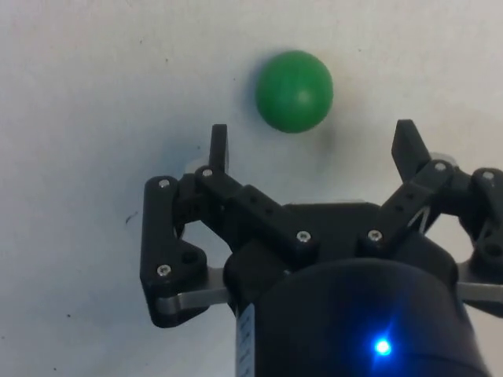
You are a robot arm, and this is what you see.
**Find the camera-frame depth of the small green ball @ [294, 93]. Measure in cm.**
24.5 cm

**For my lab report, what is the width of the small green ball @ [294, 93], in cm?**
4.1 cm

